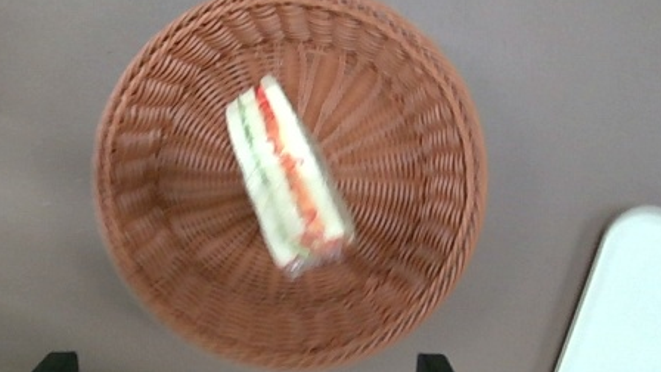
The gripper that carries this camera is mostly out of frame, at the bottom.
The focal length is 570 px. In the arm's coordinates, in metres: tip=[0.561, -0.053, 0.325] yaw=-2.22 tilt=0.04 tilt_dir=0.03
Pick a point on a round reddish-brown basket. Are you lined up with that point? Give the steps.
Round reddish-brown basket: pixel (384, 104)
Where the gripper would land: (281, 219)
Offset right in the image: about 0.078 m
Offset up in the image: about 0.071 m
Image right, in the arm's axes = (cos(yaw), sin(yaw)) = (cos(-2.22), sin(-2.22)) = (-0.605, -0.797)
Image up, in the arm's axes = (-sin(yaw), cos(yaw)) = (0.797, -0.605)
Move = offset right * image right + offset up * image up = 0.078 * (-0.605, -0.797) + 0.071 * (0.797, -0.605) = (0.009, -0.105) m
Goal = tip + move = (0.561, -0.053) + (0.009, -0.105) = (0.570, -0.158) m
Distance to move = sqrt(0.009^2 + (-0.105)^2) = 0.105 m
Lined up (within 0.02 m)? 0.105 >= 0.02, so no
